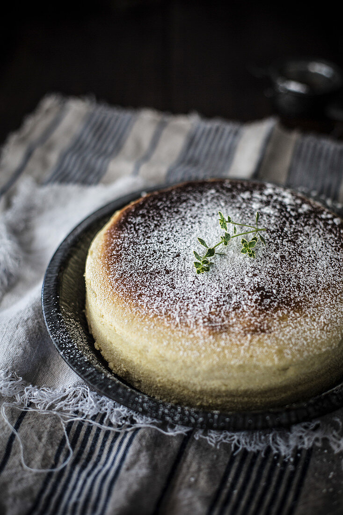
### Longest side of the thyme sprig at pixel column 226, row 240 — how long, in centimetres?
approximately 5.0 cm

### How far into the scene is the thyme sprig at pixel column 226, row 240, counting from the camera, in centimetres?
approximately 44.0 cm

